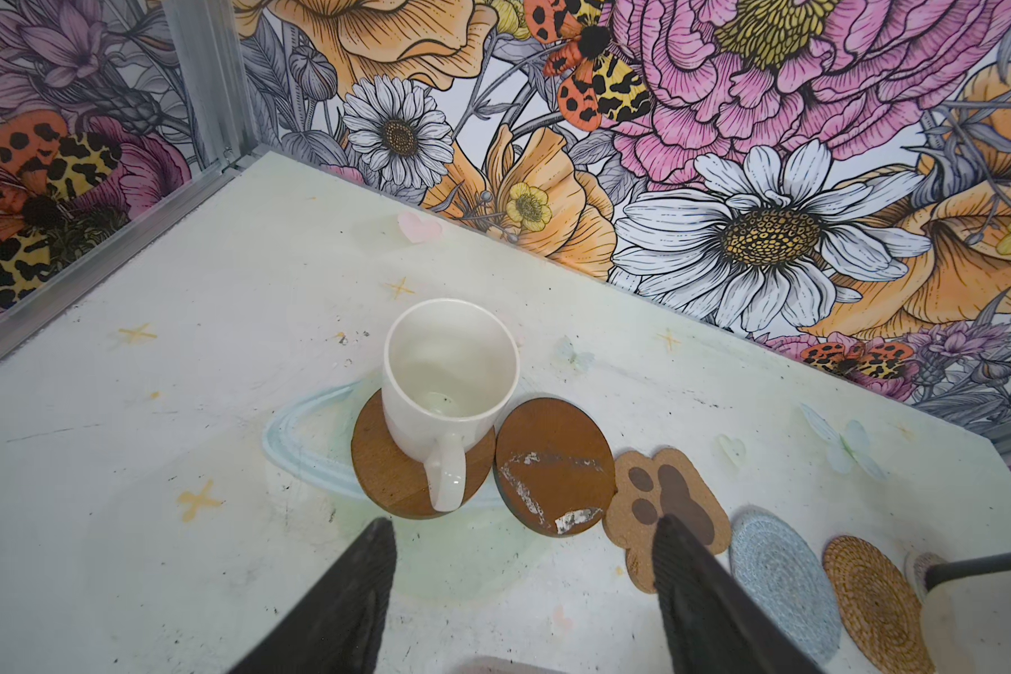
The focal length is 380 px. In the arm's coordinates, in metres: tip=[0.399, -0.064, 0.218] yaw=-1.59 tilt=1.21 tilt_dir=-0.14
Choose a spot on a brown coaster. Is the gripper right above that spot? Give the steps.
Brown coaster: at (387, 467)
Where the gripper would land: (416, 630)
Error right in the picture ~ -0.040 m
Error up in the picture ~ 0.087 m
Picture right, in the arm's axes = (cos(yaw), sin(yaw)) = (cos(-1.59), sin(-1.59)) = (-0.019, -1.000)
Picture up, in the arm's axes = (-sin(yaw), cos(yaw)) = (1.000, -0.019)
Move = error right * picture right + error up * picture up = -0.040 * (-0.019, -1.000) + 0.087 * (1.000, -0.019) = (0.088, 0.038) m
Goal = tip + move = (0.399, -0.064) + (0.088, 0.038) = (0.487, -0.026) m
Distance to move = sqrt(0.088**2 + 0.038**2) = 0.096 m
Lined up (within 0.02 m)? 0.096 >= 0.02, so no
